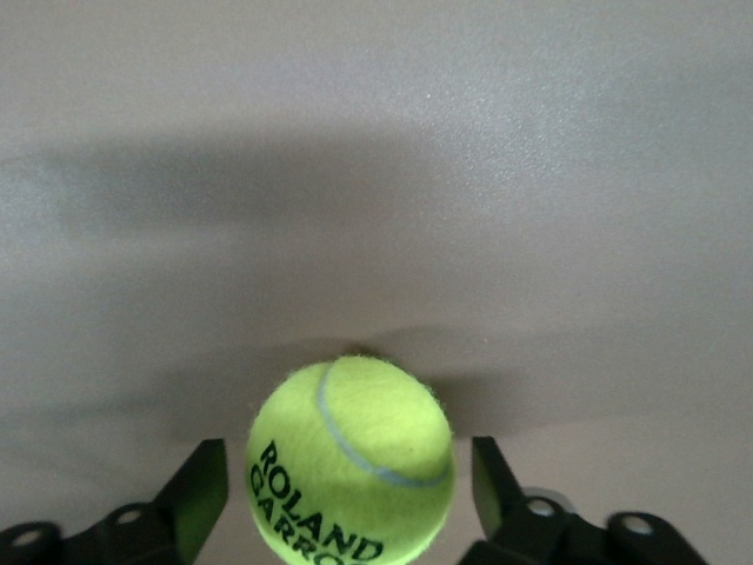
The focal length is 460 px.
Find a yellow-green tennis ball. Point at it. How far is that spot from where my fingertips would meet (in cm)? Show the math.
Where the fingertips would meet: at (349, 450), depth: about 16.4 cm
Yellow-green tennis ball: at (351, 462), depth: about 12.2 cm
Ahead = object depth - fingertip depth = 12.2 - 16.4 = -4.2 cm
Right of the fingertips: about 0.3 cm
Down from the fingertips: about -1.2 cm
Distance = sqrt(ahead^2 + right^2 + down^2) = sqrt((-4.2)^2 + 0.3^2 + (-1.2)^2) = 4.4 cm
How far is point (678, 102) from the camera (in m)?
0.149
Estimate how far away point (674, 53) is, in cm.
14.5
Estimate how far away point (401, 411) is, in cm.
13.2
